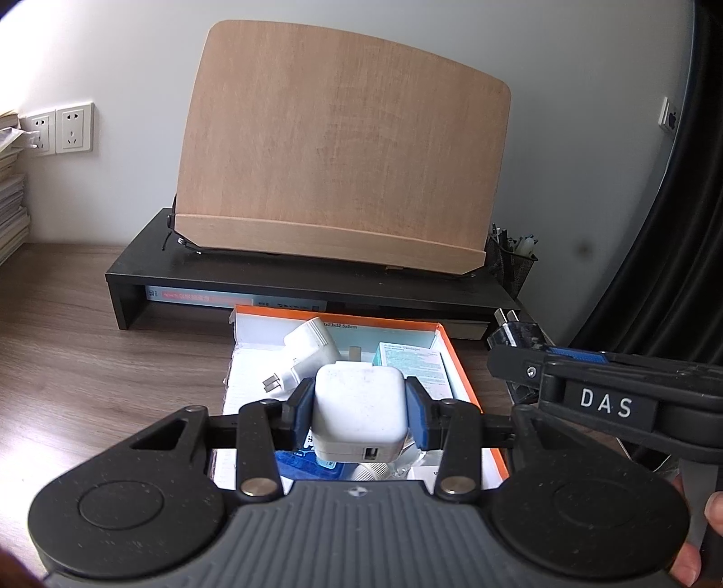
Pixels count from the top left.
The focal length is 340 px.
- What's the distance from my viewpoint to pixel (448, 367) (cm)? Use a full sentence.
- The camera is separated from pixel (448, 367) by 34.1 cm.
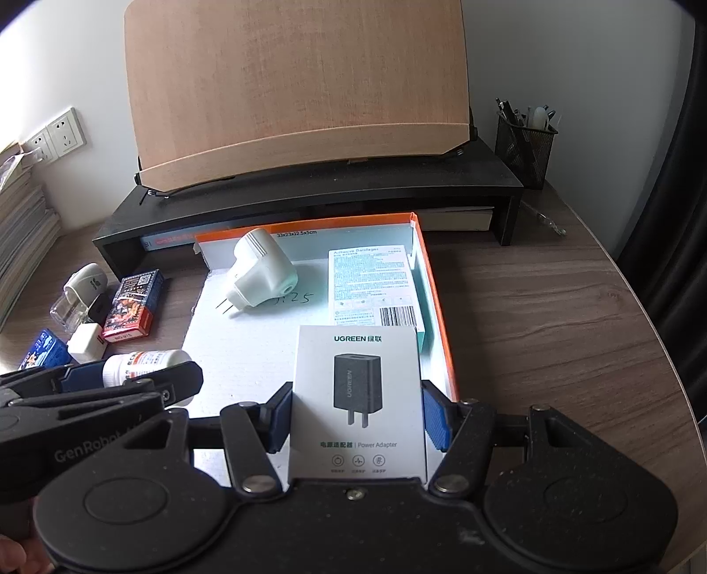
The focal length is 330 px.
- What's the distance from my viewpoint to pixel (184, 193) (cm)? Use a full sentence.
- The camera is separated from pixel (184, 193) by 32.8 cm.
